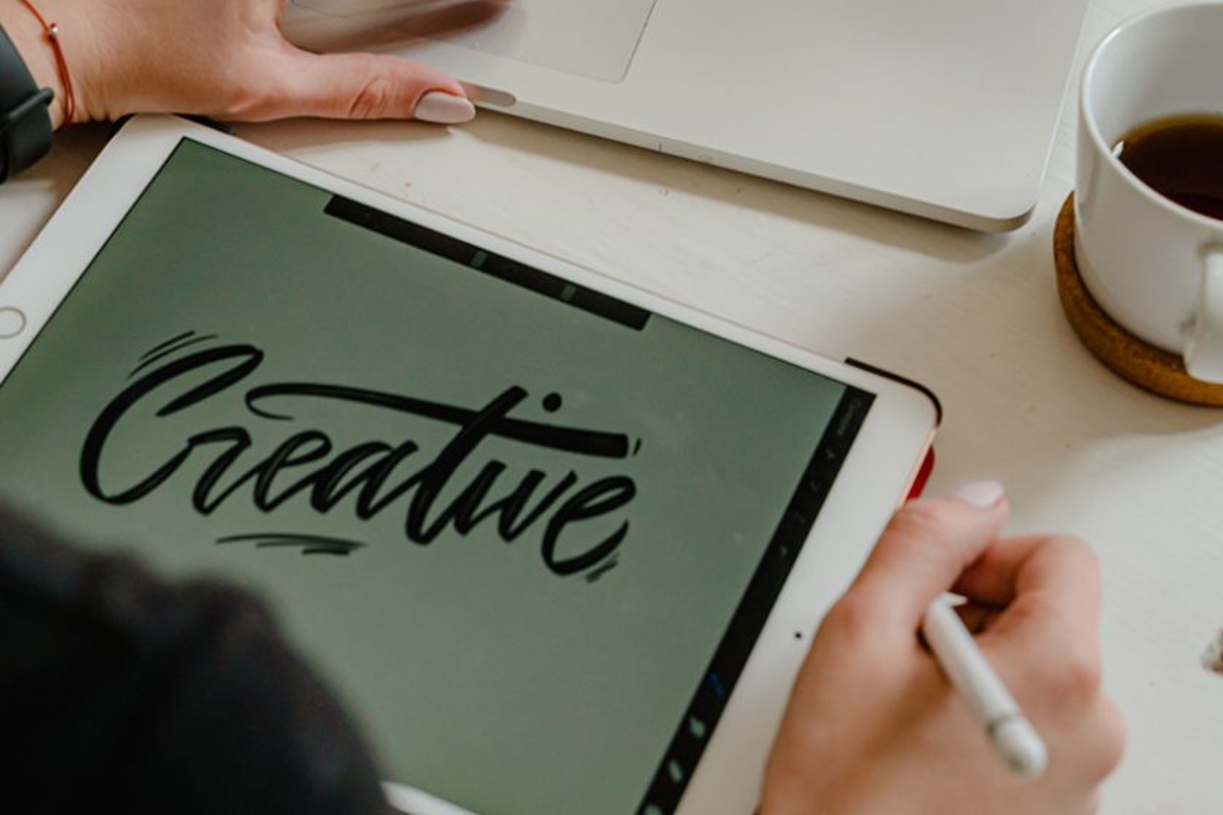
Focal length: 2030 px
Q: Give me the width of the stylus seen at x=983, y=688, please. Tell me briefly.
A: Looks like 0.010 metres.
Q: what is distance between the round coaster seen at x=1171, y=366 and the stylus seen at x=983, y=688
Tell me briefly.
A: Best guess: 0.152 metres.
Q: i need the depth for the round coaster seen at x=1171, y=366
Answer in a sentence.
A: The depth is 0.616 metres.
